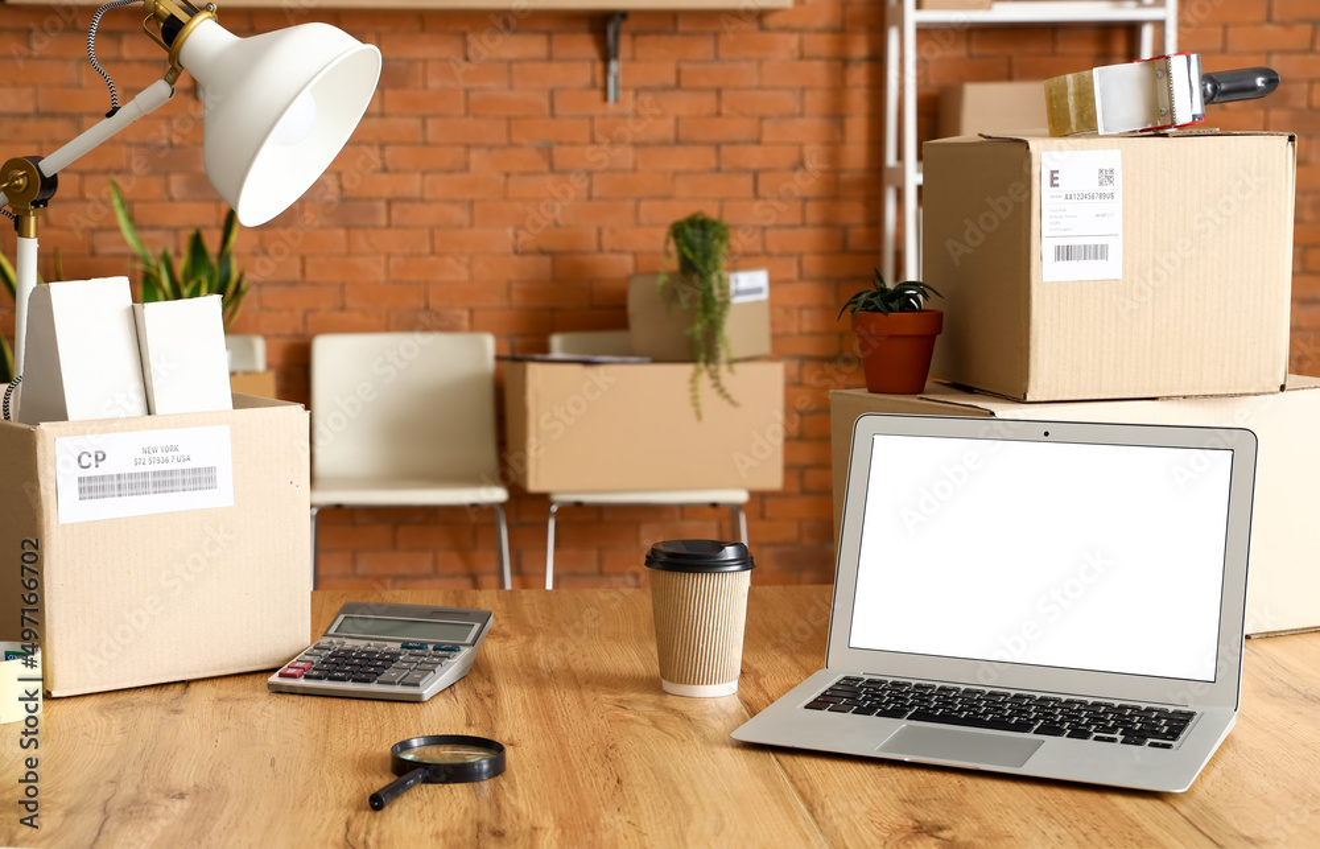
**Question:** closest to cam between the calculator and the magnifying glass? Reply in plain English.
**Answer:** That would be the magnifying glass.

**Question:** How far back from the lens is the laptop keyboard? Reply in plain English.
**Answer:** The laptop keyboard sits about 132 cm away.

**Question:** If I'm looking through this camera, how far away is the paper coffee cup? Reply in plain English.
**Answer:** Somewhere near 140 cm.

**Question:** Give me the depth of the laptop. Reply in plain English.
**Answer:** Roughly 138 cm from the viewpoint.

**Question:** How far is the surface at (1129, 375) from where the picture was taken? Reply in plain English.
**Answer:** Around 157 cm.

**Question:** Work out how far the surface at (419, 658) is from the camera's viewpoint. Reply in plain English.
**Answer:** I'd estimate 144 cm.

